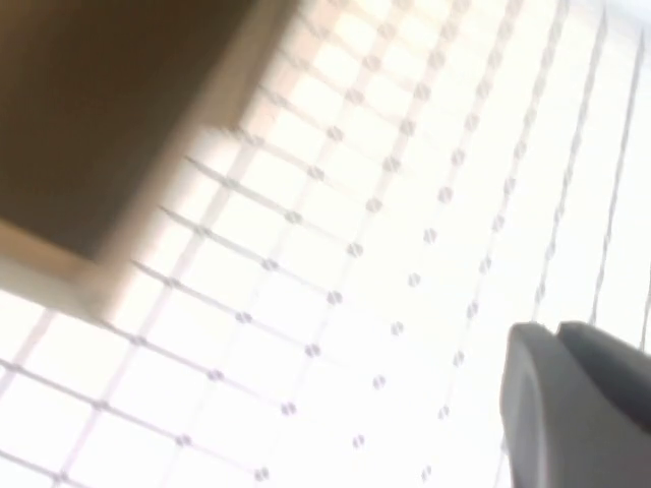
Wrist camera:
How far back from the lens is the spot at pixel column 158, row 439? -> It's roughly 0.334m from the lens.
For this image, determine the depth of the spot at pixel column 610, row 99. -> About 0.555m.
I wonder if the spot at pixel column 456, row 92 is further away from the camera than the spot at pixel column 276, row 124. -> yes
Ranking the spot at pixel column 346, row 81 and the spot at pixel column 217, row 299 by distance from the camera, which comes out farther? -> The farther one is the spot at pixel column 346, row 81.
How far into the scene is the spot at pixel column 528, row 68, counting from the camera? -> Looks like 0.535m.
